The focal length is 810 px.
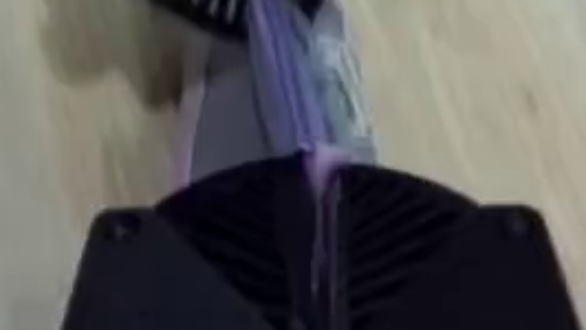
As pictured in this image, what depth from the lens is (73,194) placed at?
12.21 inches

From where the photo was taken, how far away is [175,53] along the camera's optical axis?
0.33 metres

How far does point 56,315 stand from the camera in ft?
0.98

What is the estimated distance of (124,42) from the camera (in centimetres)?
32.7

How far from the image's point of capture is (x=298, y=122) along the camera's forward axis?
21.2 centimetres

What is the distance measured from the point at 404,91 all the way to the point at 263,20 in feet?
0.39

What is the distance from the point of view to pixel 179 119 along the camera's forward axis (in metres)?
0.32

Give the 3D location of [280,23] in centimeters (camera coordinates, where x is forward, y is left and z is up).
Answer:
(23.3, 0.4, 4.2)

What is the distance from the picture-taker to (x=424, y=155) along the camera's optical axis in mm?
330

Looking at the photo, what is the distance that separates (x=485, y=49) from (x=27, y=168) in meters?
0.20

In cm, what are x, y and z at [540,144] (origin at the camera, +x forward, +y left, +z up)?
(33.8, -10.5, 0.9)

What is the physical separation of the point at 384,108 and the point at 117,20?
0.12 meters

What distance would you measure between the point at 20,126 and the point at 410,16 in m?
0.17

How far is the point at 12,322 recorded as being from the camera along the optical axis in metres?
0.30

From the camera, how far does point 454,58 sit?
34.3 cm

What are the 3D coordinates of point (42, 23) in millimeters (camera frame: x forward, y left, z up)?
(324, 101, 58)
